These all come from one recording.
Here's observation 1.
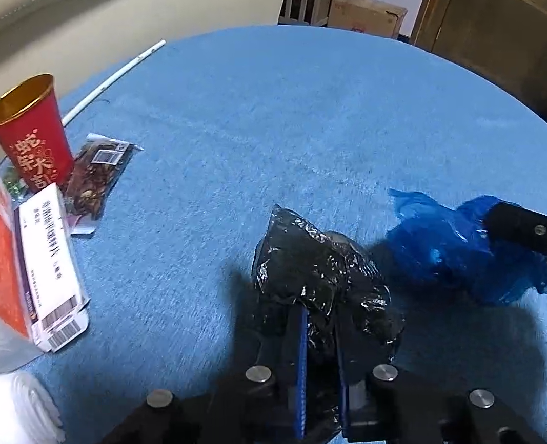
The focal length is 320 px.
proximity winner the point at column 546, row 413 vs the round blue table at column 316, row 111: The point at column 546, row 413.
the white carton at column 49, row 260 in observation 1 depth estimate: 16 centimeters.
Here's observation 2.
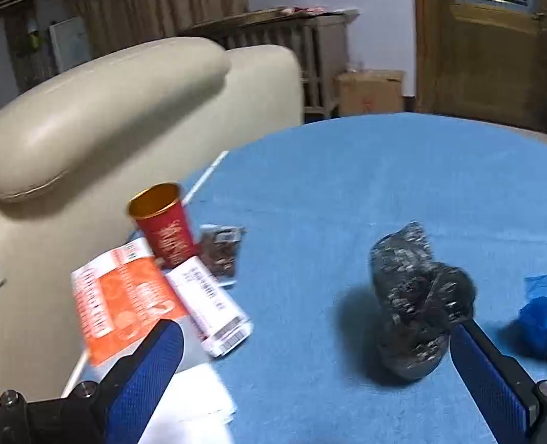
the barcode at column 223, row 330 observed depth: 25 centimeters.
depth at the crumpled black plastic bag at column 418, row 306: 18 centimeters.
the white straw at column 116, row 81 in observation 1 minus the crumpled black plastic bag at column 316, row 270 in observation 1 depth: 20 centimeters.
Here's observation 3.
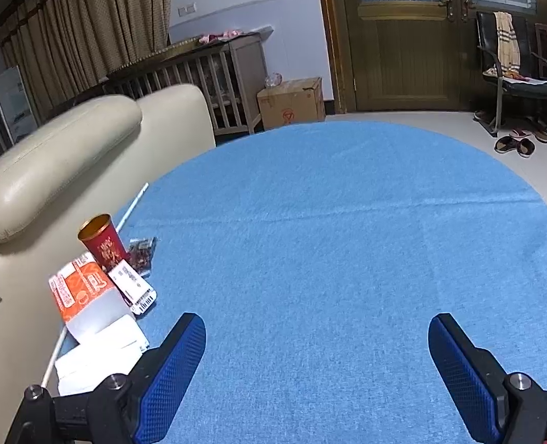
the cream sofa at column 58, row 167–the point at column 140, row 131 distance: 28 centimeters.
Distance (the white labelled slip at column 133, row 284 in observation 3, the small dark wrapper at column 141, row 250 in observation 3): 9 centimeters.
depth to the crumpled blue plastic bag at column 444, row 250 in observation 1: 15 centimeters.
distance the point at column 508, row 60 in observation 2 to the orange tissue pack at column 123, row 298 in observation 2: 269 centimeters.
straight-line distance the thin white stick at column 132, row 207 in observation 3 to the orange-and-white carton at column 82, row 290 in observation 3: 33 centimeters.
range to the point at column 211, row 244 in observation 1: 20 centimeters.
